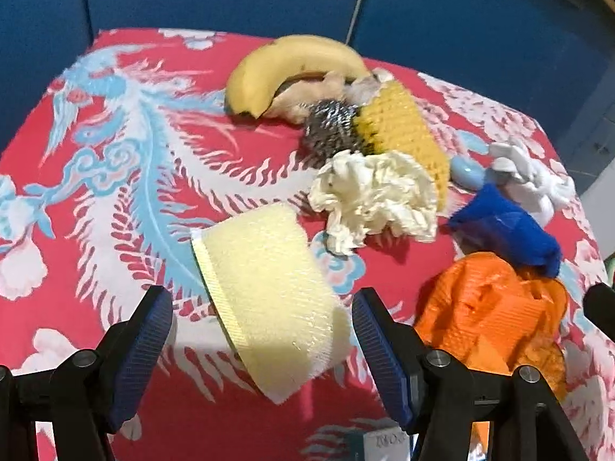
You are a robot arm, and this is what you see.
Prompt: Making a collage where they overlap and the real depth order is kept, which of the banana or the pale yellow sponge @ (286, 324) goes behind?
Response: the banana

Prompt: Reading the image line by line, starting at the top like a page of text, which of the white tissue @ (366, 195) or the banana comes later?
Response: the white tissue

Prompt: Were the photo printed and hung upside down on a wall, which of the white tissue or the banana would be seen nearer the floor?
Response: the banana

